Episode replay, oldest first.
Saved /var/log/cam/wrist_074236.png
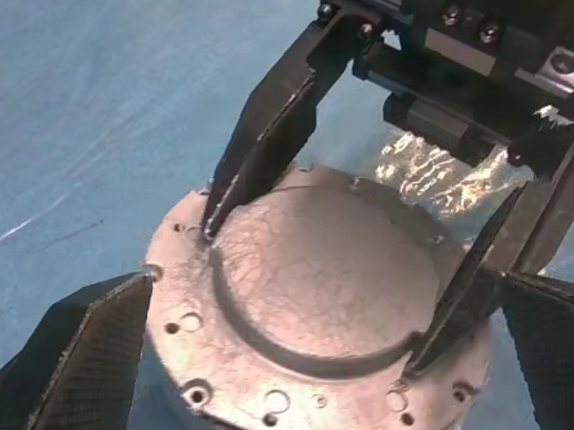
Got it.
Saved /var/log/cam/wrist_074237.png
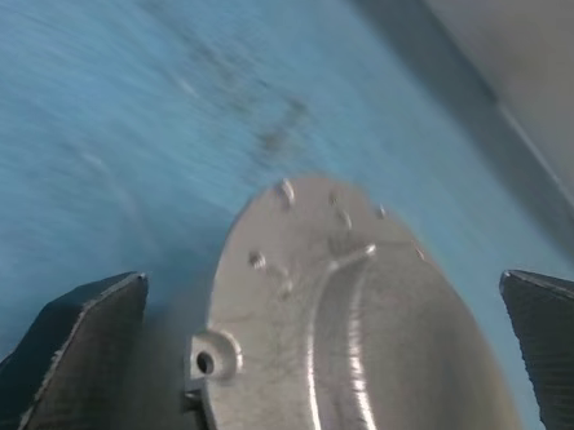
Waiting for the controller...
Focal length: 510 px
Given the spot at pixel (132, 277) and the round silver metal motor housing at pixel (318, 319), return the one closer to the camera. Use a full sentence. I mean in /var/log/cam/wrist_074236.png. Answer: In the depth comparison of the spot at pixel (132, 277) and the round silver metal motor housing at pixel (318, 319), the closer one is the spot at pixel (132, 277).
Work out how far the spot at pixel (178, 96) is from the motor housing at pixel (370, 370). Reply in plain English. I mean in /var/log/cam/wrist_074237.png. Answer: Straight-line distance, the spot at pixel (178, 96) to the motor housing at pixel (370, 370): 12.3 cm.
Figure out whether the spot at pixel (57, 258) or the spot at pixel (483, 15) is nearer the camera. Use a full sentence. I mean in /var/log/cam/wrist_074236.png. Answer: Looking at the spot at pixel (483, 15) and the spot at pixel (57, 258), what sits nearer the lens is the spot at pixel (483, 15).
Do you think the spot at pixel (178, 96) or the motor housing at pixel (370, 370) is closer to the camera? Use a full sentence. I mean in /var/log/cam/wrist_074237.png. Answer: The spot at pixel (178, 96) and the motor housing at pixel (370, 370) differ in depth, and the closer of them is the motor housing at pixel (370, 370).
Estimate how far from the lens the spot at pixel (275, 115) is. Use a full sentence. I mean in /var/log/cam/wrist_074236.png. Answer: From where the picture was taken, the spot at pixel (275, 115) is about 13.8 cm away.
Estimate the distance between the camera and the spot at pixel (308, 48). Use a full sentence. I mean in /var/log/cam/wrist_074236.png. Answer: The spot at pixel (308, 48) has a depth from the camera of 14.5 cm.
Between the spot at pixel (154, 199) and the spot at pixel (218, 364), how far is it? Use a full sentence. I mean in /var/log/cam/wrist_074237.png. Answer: The spot at pixel (218, 364) and the spot at pixel (154, 199) sit about 7.7 cm from each other.
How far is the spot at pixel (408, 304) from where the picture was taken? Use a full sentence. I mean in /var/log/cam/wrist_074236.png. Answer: The estimated depth of the spot at pixel (408, 304) from the camera is 12.5 cm.
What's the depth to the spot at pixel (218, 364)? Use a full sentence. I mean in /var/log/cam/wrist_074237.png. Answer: Along the camera's viewing axis, the spot at pixel (218, 364) is 7.3 cm out.
